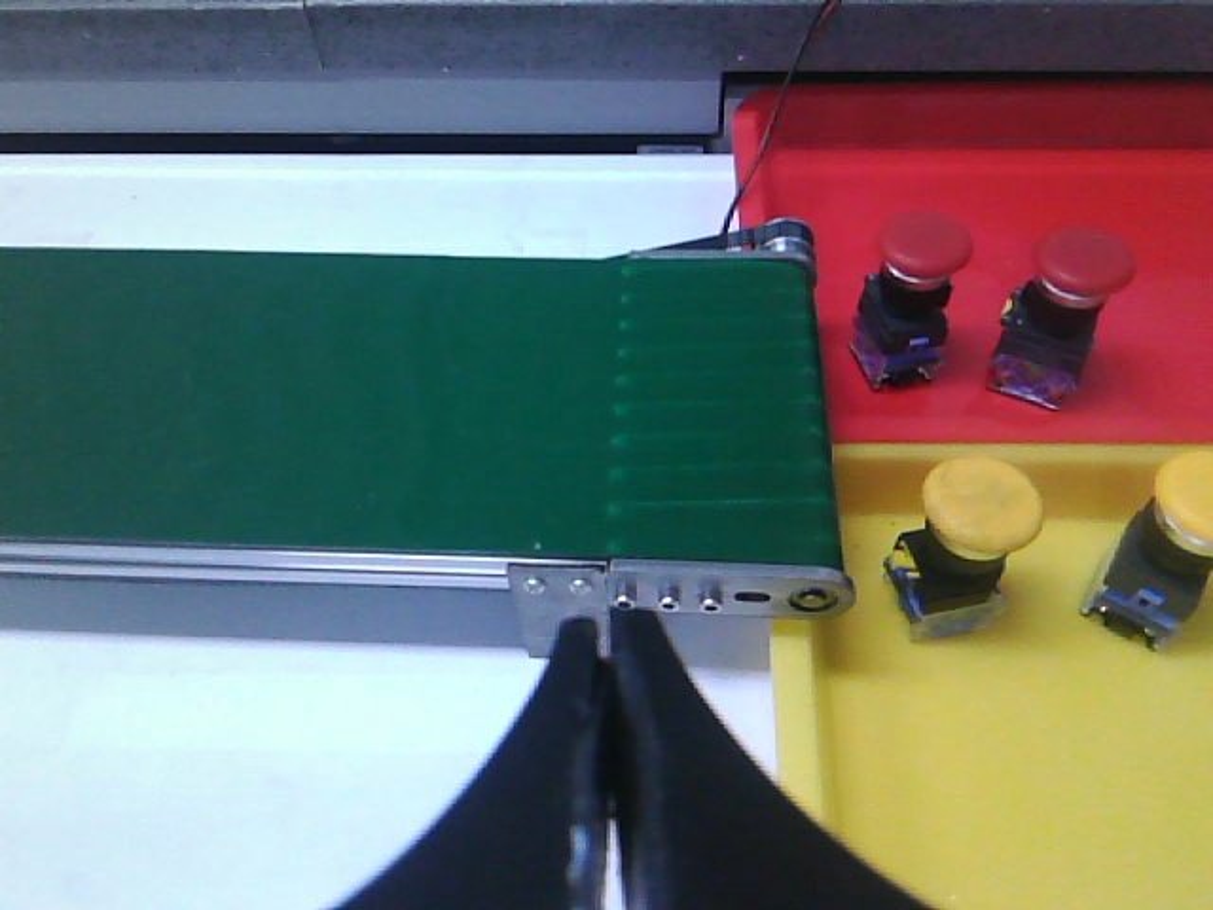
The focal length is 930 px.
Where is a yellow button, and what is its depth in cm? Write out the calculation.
Pixel: (982, 503)
Endpoints: (925, 508), (1041, 508)
Span in pixels = 1041 - 925 = 116 px
Real span ~ 3.7 cm
Distance from the camera = focal length * real span / span in pixels = 930 * 3.7 / 116 = 29.7 cm
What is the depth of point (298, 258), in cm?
40.9
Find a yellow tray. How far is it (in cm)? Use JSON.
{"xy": [1020, 763], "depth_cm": 32.9}
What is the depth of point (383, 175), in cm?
55.7
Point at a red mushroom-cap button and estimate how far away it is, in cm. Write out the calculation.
Pixel: (923, 245)
Endpoints: (880, 245), (971, 245)
Span in pixels = 971 - 880 = 91 px
Real span ~ 3.6 cm
Distance from the camera = focal length * real span / span in pixels = 930 * 3.6 / 91 = 36.8 cm
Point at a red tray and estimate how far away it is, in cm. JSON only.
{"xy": [1033, 160], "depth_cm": 53.3}
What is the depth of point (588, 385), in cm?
35.7
